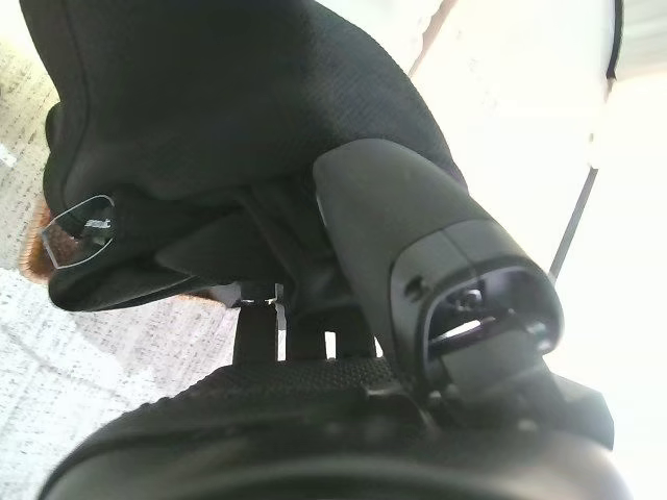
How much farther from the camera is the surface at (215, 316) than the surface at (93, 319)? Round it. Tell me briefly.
Roughly 16 cm farther from the camera.
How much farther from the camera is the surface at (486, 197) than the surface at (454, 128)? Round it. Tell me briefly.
Roughly 25 cm farther from the camera.
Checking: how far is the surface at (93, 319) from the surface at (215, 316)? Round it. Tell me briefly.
approx 26 cm
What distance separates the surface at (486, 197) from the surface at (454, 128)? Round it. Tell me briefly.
Roughly 46 cm in a straight line.
